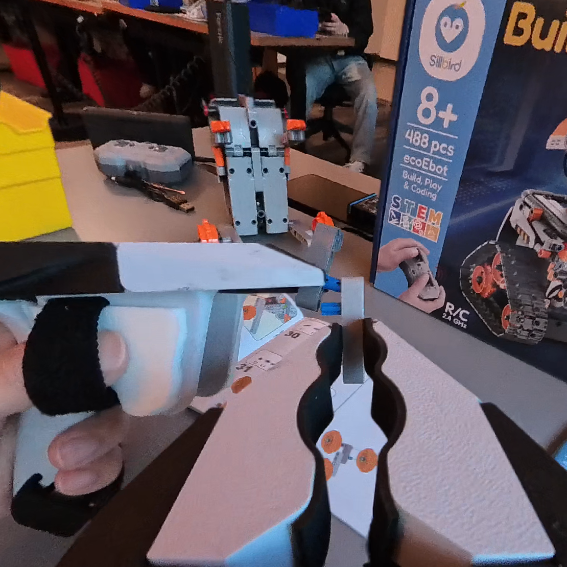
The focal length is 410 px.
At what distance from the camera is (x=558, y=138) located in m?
0.236

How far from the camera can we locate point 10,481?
0.175 m

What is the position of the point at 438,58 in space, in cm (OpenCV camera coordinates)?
(10.2, -13.7, 27.8)

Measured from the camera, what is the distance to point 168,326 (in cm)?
14.5

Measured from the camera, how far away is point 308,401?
0.095m

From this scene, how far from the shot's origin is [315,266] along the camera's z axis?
5.89 inches

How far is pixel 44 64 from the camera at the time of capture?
300.7 centimetres

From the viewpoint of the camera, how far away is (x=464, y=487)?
0.212ft

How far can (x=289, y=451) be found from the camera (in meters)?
0.079

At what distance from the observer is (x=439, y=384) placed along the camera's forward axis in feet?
0.308
